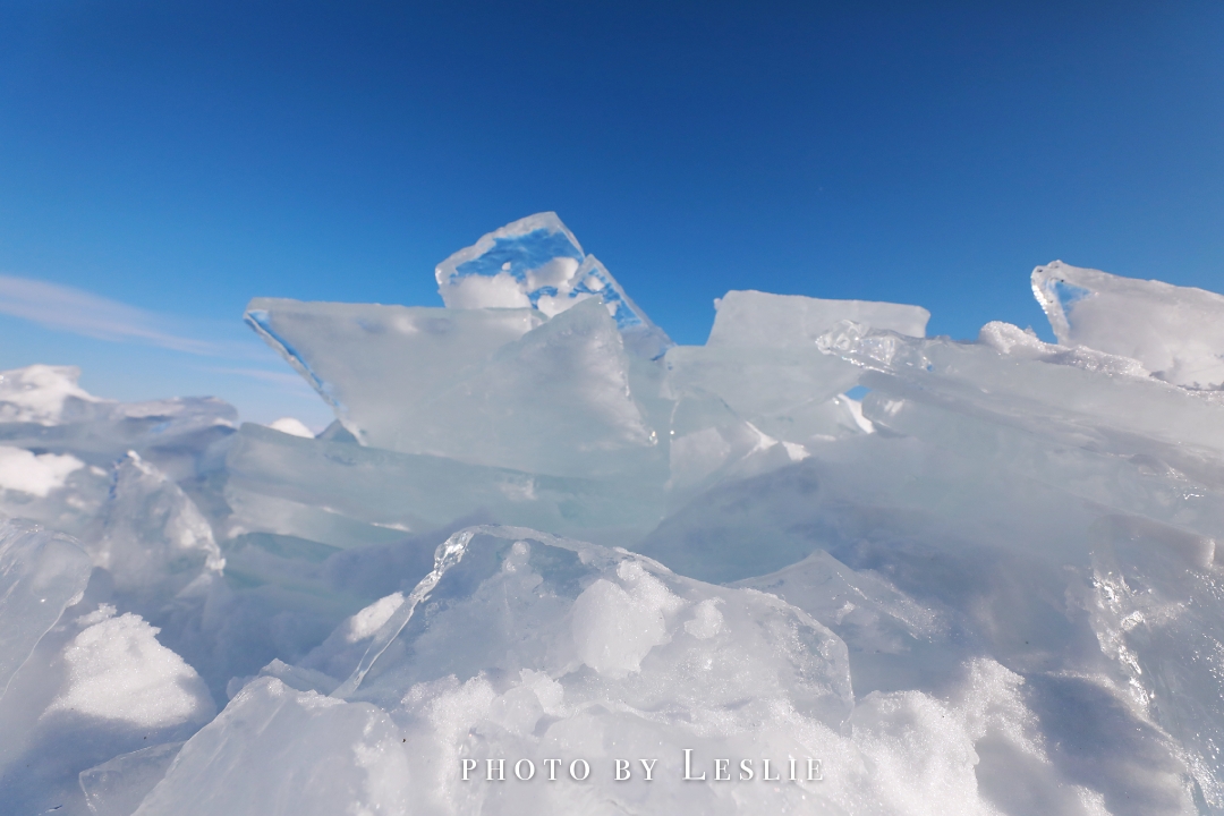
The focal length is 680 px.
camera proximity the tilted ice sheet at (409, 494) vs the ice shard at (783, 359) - the tilted ice sheet
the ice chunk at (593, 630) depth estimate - 20.3 inches
